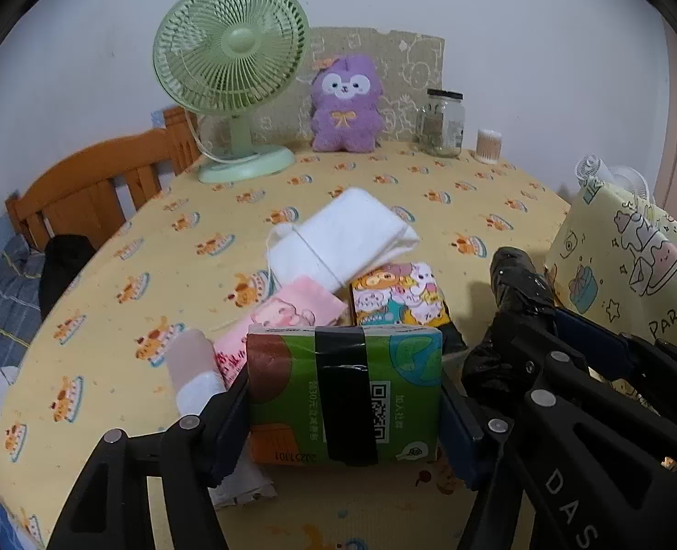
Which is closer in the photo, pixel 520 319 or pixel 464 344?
pixel 520 319

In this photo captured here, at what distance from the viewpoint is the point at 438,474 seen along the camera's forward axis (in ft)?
0.311

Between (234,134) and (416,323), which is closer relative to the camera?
(416,323)

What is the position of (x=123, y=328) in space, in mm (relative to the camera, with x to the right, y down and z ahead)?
(-161, 37, 164)

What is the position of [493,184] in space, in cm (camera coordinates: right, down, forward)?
(24.5, -14.8, 38.7)

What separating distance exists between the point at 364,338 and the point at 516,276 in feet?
0.283

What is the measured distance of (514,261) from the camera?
0.139 metres

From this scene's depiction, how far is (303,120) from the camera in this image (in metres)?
0.562

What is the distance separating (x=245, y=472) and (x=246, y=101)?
0.405 m

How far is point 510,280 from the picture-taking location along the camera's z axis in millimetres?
122

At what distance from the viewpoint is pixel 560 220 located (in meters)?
0.304

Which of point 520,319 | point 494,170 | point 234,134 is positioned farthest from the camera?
point 494,170

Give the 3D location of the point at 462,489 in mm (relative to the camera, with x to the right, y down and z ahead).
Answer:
(54, 91, 87)

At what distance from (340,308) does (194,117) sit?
0.614 meters

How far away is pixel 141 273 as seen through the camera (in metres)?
0.216

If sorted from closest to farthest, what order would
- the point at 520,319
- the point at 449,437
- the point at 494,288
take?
the point at 449,437 < the point at 520,319 < the point at 494,288

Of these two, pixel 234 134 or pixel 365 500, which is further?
pixel 234 134

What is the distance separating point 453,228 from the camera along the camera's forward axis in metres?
0.266

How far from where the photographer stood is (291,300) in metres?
0.156

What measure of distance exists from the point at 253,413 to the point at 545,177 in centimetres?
90.3

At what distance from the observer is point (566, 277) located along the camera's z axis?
0.164m

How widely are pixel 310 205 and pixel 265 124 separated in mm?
392
